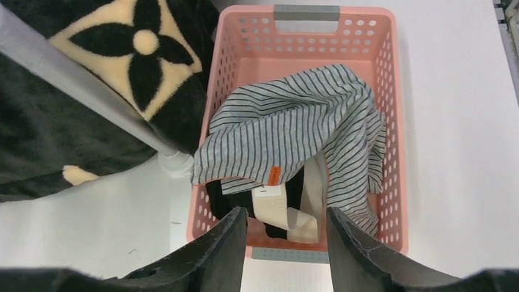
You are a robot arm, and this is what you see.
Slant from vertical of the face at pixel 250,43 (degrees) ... 3 deg
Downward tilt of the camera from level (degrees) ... 66 deg
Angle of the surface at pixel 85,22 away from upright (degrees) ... 68 deg
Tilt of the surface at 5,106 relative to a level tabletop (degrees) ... 59 deg
